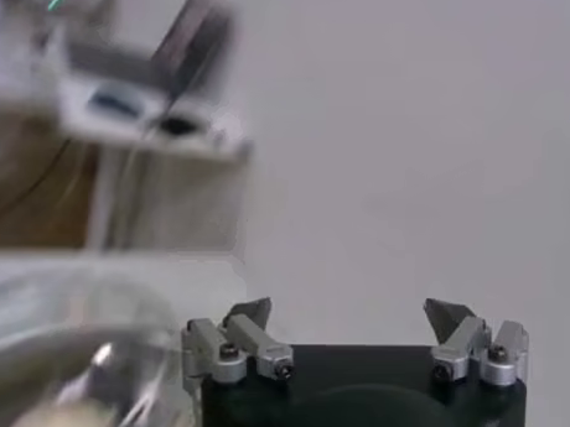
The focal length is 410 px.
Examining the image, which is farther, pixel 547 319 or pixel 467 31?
pixel 467 31

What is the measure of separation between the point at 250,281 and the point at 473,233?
0.403 meters

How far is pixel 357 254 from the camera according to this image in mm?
674

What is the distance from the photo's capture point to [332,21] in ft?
2.550

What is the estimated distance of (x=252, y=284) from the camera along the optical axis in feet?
2.411

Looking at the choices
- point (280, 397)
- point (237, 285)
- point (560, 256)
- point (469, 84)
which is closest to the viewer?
point (280, 397)

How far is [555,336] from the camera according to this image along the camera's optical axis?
38.0 centimetres

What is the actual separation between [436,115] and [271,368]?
48.3 cm

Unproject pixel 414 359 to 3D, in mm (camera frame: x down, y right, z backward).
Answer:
(56, 50, -153)

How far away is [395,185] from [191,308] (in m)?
0.364

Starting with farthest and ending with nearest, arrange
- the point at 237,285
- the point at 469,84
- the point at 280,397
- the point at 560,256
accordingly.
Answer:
the point at 237,285
the point at 469,84
the point at 560,256
the point at 280,397

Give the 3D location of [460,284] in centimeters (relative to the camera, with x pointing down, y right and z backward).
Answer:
(8.7, 21.7, -48.6)

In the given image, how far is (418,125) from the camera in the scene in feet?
1.862

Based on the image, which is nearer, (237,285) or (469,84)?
(469,84)

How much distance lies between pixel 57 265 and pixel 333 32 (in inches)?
24.10

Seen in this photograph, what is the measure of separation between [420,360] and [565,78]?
380 mm

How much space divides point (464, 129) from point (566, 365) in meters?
0.288

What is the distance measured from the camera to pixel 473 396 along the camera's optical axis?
0.134 metres

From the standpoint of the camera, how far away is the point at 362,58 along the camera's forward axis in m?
0.692

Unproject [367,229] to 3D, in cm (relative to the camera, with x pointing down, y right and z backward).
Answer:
(2.6, 13.4, -65.5)

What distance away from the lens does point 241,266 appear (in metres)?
0.760

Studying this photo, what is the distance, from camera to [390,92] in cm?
62.4

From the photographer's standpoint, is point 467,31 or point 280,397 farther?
point 467,31
